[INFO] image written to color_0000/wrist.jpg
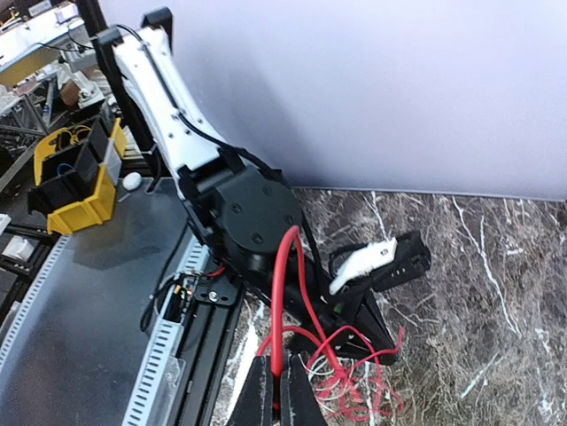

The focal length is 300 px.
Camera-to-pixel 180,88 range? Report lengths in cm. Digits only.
29.2
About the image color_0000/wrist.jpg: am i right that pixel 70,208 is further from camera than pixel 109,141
no
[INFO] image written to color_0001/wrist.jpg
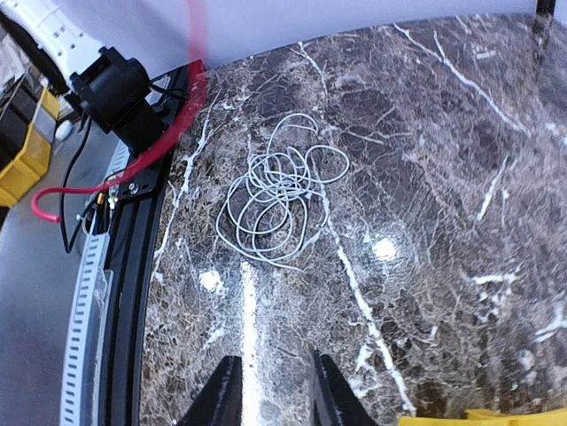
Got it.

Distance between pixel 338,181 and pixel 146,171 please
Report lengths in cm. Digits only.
24.8
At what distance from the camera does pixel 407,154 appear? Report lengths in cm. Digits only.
27.5
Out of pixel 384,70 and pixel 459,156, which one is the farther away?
pixel 384,70
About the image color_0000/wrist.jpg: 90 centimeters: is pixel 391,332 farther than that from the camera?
no
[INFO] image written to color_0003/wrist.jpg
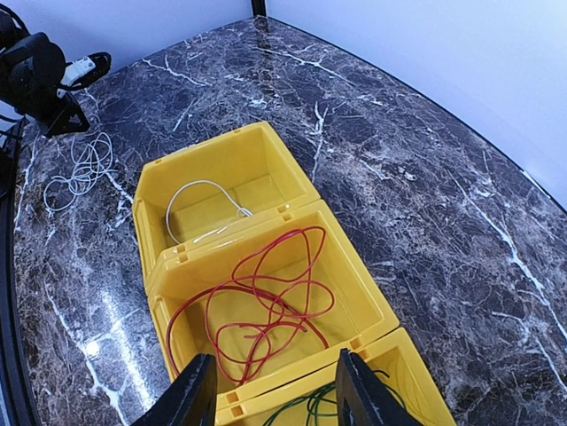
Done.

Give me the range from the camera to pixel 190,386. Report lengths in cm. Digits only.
7.2
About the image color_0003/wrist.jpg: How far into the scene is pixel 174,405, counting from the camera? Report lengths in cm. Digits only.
6.3
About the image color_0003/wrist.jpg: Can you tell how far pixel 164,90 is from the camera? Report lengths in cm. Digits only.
52.8
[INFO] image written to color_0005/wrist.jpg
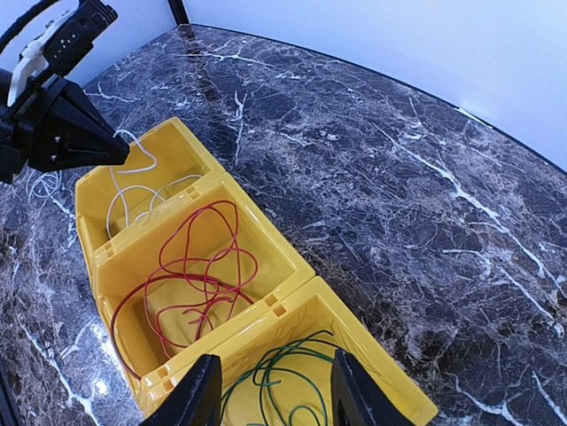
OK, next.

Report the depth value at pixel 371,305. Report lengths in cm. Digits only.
25.2
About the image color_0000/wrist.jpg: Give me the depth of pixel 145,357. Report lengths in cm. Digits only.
39.4
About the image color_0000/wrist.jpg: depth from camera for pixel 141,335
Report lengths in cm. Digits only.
42.1
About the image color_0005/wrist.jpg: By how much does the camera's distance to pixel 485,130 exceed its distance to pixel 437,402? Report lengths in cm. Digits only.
15.0
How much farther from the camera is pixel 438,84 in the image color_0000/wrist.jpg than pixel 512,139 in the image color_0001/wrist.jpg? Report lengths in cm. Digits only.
17.6
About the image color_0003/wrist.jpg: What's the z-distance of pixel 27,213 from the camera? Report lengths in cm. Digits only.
38.4
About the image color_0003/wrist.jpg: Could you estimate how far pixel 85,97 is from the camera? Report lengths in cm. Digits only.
57.5
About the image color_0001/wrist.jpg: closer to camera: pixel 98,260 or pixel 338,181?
pixel 338,181
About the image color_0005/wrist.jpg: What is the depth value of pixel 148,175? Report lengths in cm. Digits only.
33.6
